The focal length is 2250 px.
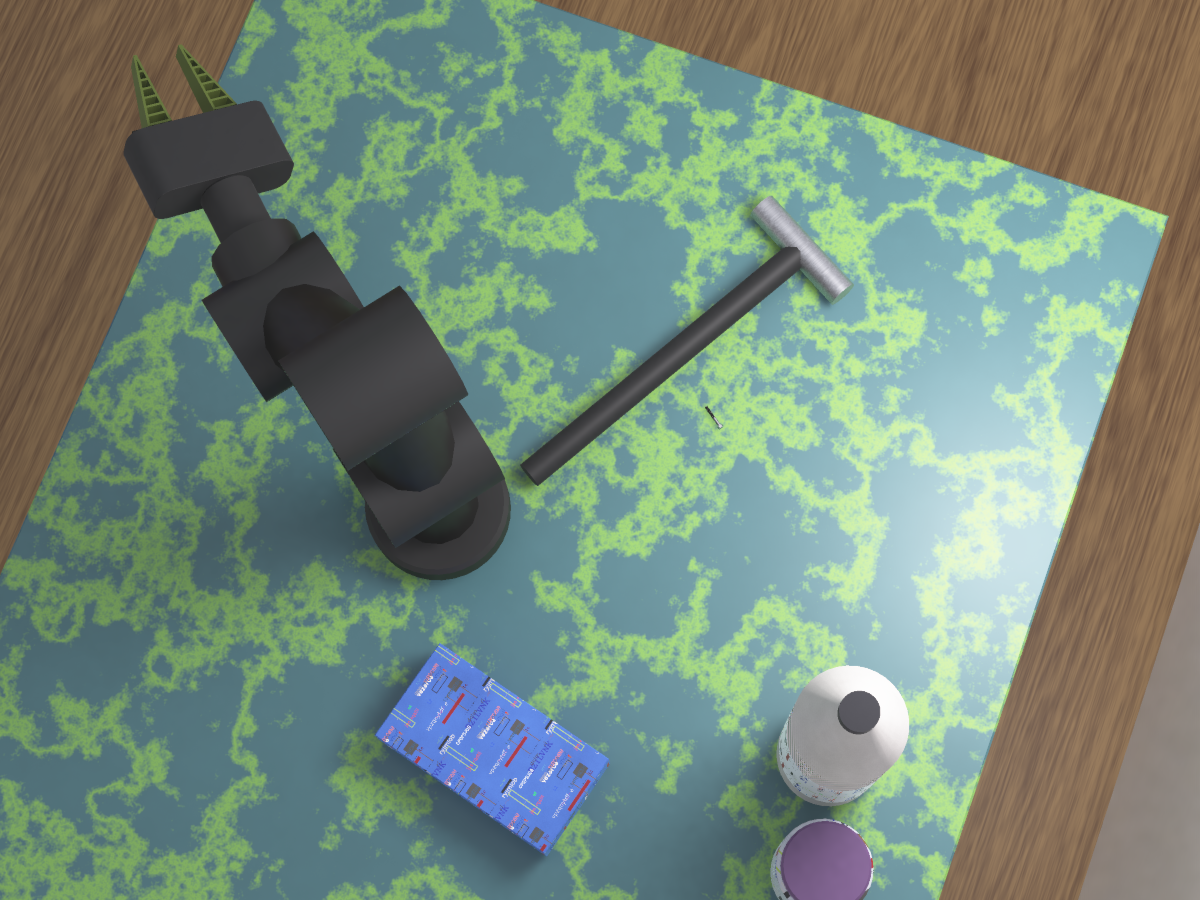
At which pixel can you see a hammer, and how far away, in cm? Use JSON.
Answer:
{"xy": [699, 334], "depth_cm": 198.6}

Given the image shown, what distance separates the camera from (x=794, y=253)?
200.2 centimetres

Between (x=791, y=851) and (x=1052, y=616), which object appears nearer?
(x=791, y=851)

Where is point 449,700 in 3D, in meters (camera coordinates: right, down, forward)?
(-0.127, 0.212, 1.900)

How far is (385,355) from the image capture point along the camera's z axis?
159.6cm

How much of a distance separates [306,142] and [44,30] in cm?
110.4

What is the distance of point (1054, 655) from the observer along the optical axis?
2792mm

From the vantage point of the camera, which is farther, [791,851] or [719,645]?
[719,645]

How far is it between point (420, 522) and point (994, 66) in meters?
1.481

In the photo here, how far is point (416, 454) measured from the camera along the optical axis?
1.697 m

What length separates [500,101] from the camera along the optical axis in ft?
6.789

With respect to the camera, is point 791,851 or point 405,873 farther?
point 405,873

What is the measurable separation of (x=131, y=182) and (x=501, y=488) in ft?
3.977

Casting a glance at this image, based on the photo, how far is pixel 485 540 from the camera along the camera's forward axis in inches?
76.32

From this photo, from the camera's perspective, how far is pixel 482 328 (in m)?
2.019

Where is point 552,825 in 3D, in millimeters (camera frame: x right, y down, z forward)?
(-40, 313, 1874)

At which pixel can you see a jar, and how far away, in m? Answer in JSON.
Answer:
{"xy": [822, 863], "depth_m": 1.790}

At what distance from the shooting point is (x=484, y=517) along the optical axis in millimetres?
1943

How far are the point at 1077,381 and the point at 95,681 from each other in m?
0.901
